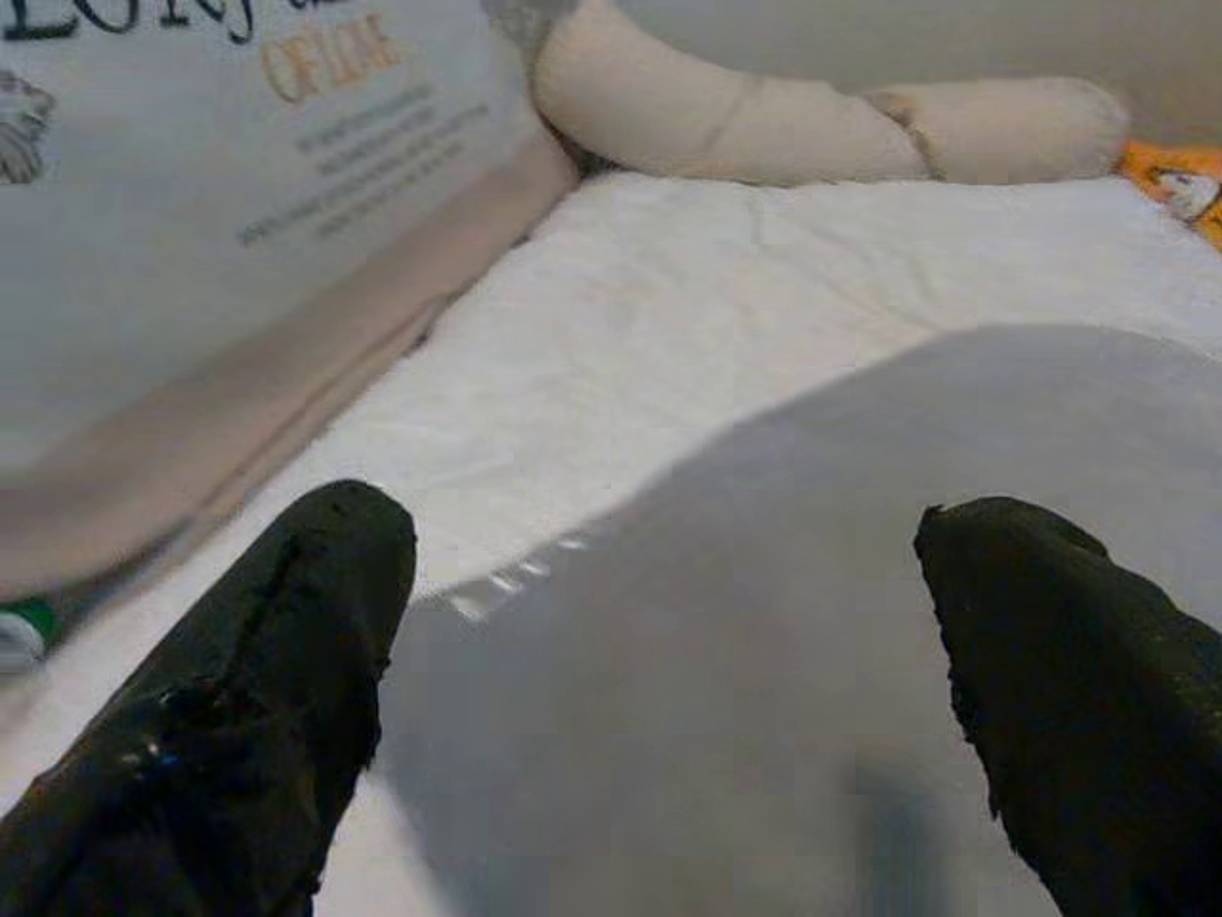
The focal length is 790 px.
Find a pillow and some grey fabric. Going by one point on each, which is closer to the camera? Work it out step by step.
Pillow: at (1051, 128), depth ≈ 89.6 cm
Grey fabric: at (694, 717), depth ≈ 17.5 cm
Comparison: 17.5 < 89.6
Closer to the camera: grey fabric
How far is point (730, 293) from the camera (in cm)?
68.7
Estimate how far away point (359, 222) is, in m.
0.606
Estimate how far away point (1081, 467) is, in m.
0.229
